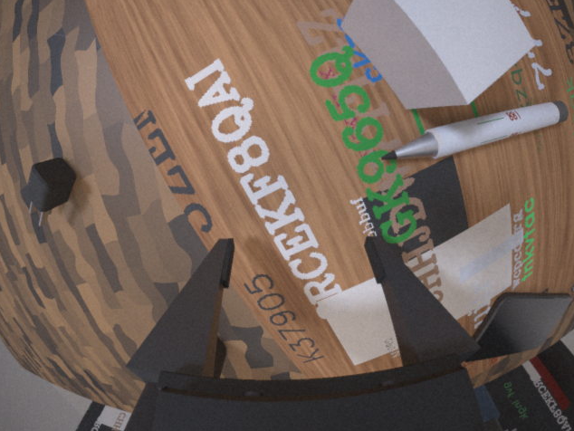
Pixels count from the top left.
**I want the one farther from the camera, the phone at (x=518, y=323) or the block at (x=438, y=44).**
The phone, by depth.

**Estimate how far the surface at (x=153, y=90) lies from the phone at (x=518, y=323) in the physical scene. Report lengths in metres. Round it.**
0.31 m or so.

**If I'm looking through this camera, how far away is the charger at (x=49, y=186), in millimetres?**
It's about 96 mm away.

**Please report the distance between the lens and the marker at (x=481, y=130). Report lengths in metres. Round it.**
Depth: 0.09 m.

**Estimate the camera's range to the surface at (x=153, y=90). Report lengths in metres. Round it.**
I'd say 0.10 m.

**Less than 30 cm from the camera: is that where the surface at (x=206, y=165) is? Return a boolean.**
true

